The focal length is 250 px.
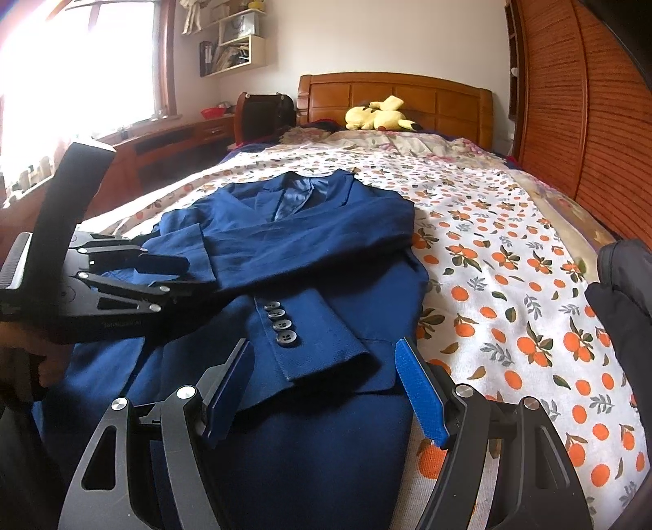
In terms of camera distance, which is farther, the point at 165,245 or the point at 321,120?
the point at 321,120

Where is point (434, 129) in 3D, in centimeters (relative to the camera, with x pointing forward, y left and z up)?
(142.2, -76.2, 104.4)

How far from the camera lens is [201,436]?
0.057 metres

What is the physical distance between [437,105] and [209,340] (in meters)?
1.940

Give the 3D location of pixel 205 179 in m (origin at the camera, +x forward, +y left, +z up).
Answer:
(0.630, 0.350, 0.284)

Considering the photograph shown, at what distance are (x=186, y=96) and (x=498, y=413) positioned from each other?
8.133 feet

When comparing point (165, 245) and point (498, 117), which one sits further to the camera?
point (498, 117)

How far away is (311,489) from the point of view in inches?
3.45

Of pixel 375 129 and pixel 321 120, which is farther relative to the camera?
pixel 321 120

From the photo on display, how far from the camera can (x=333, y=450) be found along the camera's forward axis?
10.7 cm

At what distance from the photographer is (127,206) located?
0.614 m

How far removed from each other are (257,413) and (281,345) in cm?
4.9

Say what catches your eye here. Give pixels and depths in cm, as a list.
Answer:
- orange-print bedspread [509, 285]: 25.3 cm
- wooden headboard [389, 89]: 140.0 cm

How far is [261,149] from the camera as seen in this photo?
3.829 feet

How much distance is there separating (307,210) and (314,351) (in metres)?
0.329

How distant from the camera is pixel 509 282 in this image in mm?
257

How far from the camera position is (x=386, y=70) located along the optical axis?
137.4 cm

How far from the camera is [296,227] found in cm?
32.9
